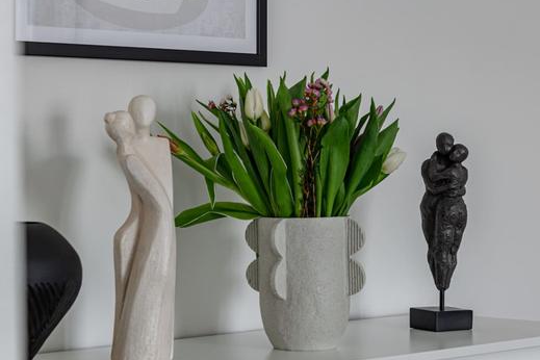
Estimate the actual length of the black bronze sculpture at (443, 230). 40 centimetres or so.
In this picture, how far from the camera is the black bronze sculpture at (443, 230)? Around 271 centimetres.
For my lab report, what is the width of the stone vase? I'd say 21 centimetres.
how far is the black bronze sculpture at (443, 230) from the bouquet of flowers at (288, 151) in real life 45 centimetres
